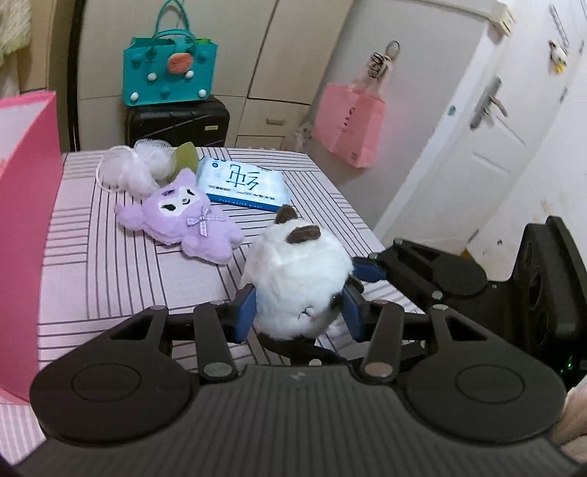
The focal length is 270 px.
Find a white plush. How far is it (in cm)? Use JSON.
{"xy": [297, 272], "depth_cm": 14.4}
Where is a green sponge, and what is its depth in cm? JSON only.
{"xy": [185, 156], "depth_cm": 29.8}
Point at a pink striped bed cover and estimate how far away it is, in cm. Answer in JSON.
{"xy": [110, 264], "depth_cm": 20.6}
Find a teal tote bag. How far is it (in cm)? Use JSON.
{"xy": [169, 73], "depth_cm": 67.8}
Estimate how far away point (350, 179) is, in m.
1.092
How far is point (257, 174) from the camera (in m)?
0.356
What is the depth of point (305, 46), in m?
1.001
